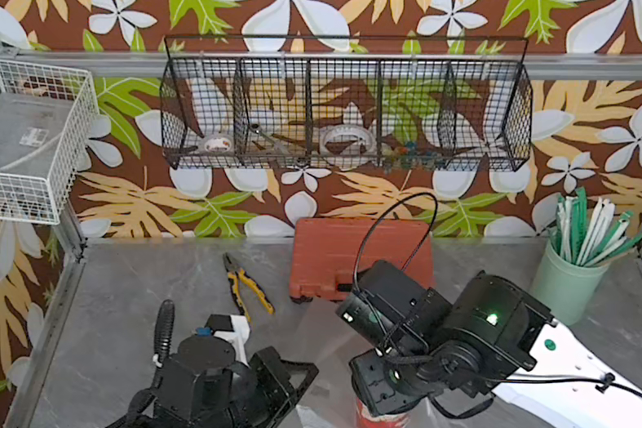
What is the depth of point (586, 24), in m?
0.916
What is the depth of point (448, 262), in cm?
124.1
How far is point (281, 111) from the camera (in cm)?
100.1
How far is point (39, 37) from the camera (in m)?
0.937
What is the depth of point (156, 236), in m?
1.268
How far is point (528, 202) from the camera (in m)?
1.202
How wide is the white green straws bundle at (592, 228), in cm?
12.1
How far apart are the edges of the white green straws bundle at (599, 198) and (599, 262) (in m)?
0.108
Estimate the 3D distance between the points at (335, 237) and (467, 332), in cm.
77.6
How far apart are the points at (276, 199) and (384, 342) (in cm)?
73.0
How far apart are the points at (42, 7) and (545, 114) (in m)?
0.826
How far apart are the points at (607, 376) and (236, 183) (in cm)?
86.1
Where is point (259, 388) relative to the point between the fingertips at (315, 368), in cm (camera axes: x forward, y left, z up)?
-9.4, 5.9, -1.1
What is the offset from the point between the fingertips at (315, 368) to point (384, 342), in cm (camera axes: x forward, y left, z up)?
-23.3, -6.6, 4.9
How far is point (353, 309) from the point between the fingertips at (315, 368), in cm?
25.1
